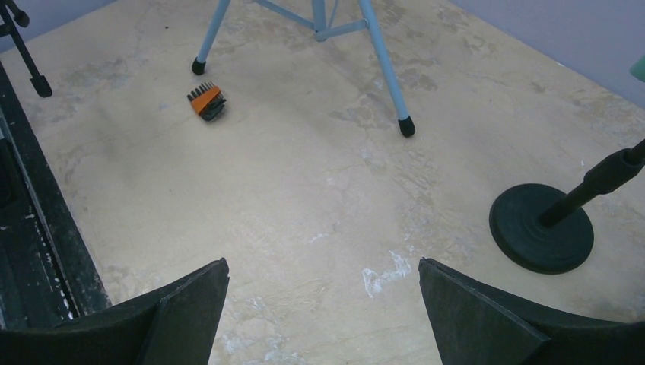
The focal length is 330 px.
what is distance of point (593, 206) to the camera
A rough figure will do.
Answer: About 0.40m.
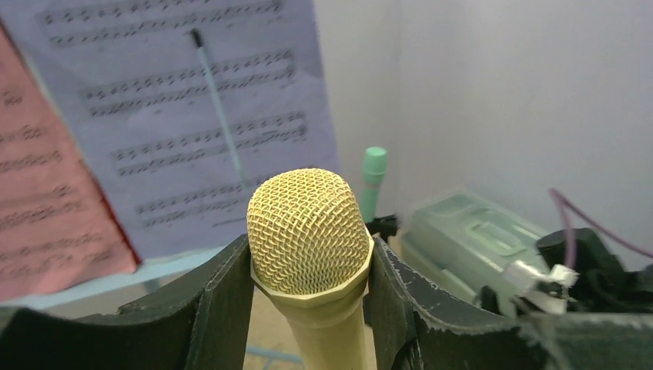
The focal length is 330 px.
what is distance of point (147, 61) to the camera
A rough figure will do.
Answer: About 0.26m.
